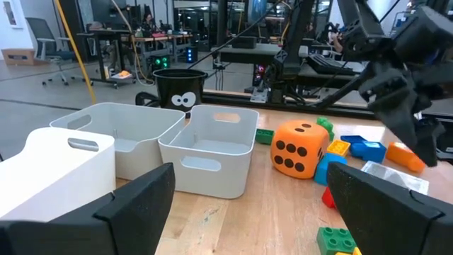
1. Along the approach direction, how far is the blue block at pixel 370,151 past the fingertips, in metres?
0.315 m
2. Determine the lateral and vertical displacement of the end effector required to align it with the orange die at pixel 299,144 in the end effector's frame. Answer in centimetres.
10.6 cm right, 9.6 cm down
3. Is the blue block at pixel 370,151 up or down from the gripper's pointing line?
Down
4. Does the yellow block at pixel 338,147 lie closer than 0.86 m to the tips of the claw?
Yep
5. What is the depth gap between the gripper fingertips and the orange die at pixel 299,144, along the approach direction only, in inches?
9.8 in
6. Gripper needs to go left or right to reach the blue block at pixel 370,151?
Right
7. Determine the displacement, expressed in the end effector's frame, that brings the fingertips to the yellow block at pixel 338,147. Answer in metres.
0.203 m right, 0.128 m down, 0.309 m forward
